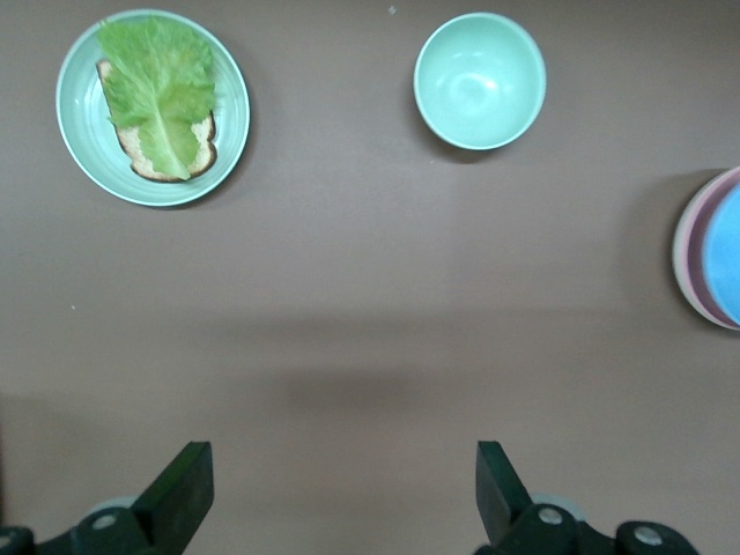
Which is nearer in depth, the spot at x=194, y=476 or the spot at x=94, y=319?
The spot at x=194, y=476.

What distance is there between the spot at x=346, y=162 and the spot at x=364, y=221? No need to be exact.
Around 7 cm.

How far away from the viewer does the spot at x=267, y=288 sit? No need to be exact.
Around 52 cm.

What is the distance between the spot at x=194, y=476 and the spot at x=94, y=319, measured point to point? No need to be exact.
Around 47 cm.

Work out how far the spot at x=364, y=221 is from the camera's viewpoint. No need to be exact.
Around 52 cm.

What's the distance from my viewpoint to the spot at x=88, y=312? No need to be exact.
Around 52 cm.

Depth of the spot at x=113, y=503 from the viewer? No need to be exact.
Around 54 cm.

